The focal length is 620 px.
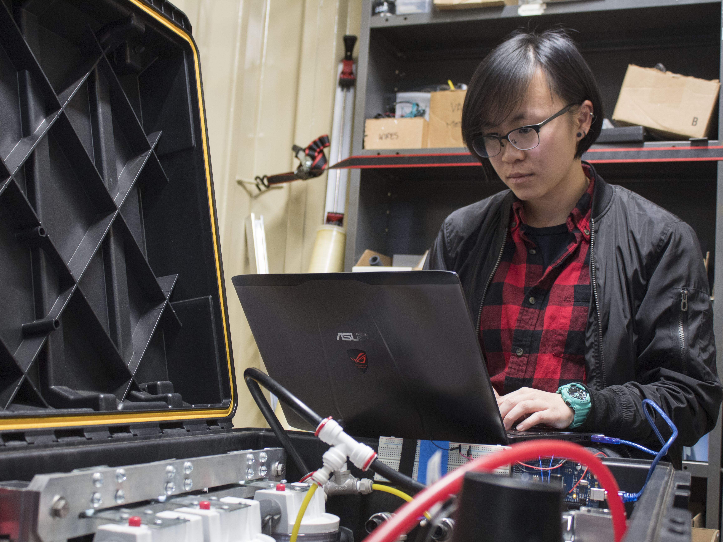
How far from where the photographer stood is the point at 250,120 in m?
2.23

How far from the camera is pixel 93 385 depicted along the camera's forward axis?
88 centimetres

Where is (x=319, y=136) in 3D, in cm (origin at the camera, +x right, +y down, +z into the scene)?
(-16, -52, 239)

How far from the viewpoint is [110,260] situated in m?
0.93

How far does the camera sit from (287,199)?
8.02 ft

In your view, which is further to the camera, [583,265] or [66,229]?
[583,265]

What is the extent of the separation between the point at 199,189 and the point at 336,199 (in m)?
1.50

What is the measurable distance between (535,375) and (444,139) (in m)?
1.16

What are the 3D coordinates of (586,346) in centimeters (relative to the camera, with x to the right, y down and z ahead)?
(44, 15, 123)

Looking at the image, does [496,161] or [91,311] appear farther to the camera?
[496,161]

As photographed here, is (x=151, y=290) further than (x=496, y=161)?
No

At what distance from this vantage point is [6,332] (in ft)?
2.59

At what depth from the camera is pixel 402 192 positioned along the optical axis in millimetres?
2612

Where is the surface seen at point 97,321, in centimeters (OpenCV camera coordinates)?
(-37, 7, 87)

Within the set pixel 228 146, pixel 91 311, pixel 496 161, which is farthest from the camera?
pixel 228 146

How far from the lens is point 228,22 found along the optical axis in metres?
2.00

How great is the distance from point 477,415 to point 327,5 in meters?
2.25

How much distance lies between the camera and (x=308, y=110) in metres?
2.49

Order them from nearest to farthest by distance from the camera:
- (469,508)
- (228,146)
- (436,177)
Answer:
(469,508) → (228,146) → (436,177)

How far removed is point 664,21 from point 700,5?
15cm

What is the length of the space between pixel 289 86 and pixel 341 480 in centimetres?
199

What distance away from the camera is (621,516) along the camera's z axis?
48 centimetres

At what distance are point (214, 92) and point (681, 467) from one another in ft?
5.37
